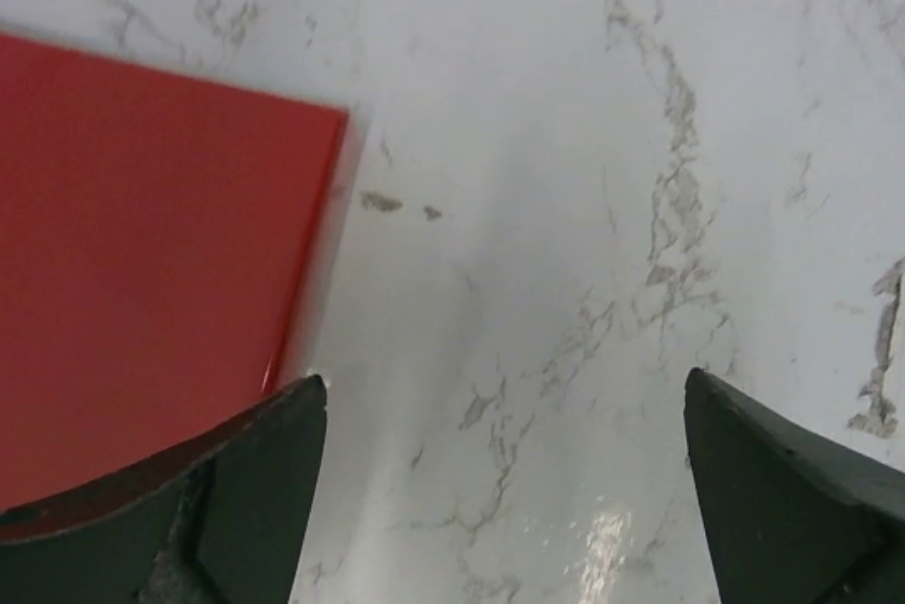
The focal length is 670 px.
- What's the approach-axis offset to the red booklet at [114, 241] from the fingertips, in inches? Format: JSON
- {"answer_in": 1.7}
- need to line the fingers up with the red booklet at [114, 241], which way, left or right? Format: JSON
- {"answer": "left"}
